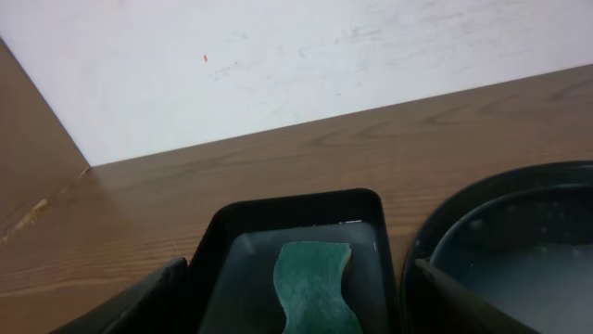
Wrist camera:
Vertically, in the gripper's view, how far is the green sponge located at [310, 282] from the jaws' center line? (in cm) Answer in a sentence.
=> I'd say 12.5 cm down.
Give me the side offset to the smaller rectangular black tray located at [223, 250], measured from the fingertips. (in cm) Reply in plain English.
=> For the smaller rectangular black tray located at [223, 250]: 8.5 cm left.
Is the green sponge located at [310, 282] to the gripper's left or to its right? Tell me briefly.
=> Right.
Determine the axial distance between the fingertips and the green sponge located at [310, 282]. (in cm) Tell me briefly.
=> Estimated 11.3 cm.
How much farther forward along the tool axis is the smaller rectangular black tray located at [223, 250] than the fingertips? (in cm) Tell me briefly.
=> Close to 19.6 cm.
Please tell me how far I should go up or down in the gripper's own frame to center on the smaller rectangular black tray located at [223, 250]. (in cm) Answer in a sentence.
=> In the end effector's frame, the vertical correction needed to align with the smaller rectangular black tray located at [223, 250] is 16.5 cm down.
